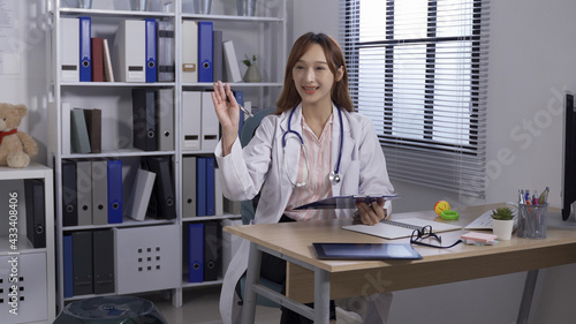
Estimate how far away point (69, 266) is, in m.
3.516
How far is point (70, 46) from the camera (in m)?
3.423
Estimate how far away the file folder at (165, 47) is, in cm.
362.9
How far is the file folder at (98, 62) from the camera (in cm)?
350.8
